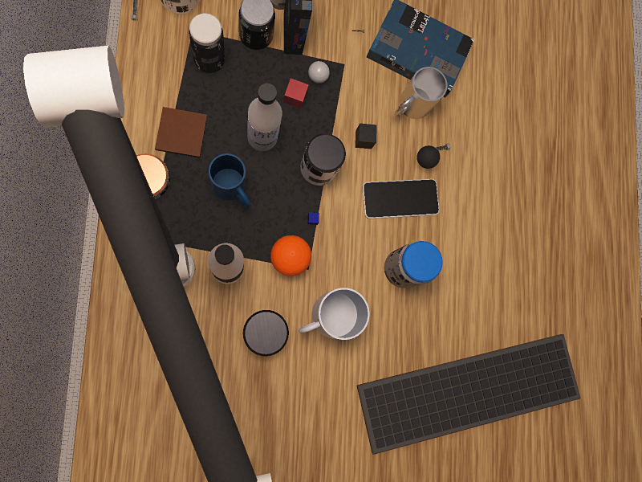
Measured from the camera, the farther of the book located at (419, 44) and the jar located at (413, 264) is the book.
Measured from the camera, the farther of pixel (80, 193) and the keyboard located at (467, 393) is pixel (80, 193).
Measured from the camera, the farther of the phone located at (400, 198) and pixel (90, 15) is pixel (90, 15).
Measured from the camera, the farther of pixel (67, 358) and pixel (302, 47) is pixel (67, 358).
